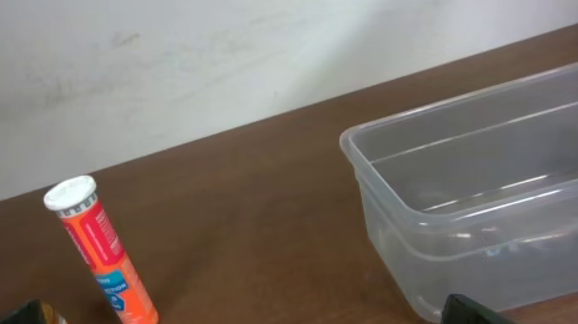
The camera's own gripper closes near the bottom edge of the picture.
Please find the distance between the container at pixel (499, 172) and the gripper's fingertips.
My estimate: 337 millimetres.
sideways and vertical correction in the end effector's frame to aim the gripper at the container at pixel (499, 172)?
You'd move 219 millimetres to the right and 78 millimetres down.
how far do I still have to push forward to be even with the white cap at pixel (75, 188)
162 millimetres in the pointing direction.
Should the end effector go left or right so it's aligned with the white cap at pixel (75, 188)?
Left, I think.
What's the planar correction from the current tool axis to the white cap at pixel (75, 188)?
The alignment correction needed for the white cap at pixel (75, 188) in the tool frame is 111 millimetres to the left and 51 millimetres down.
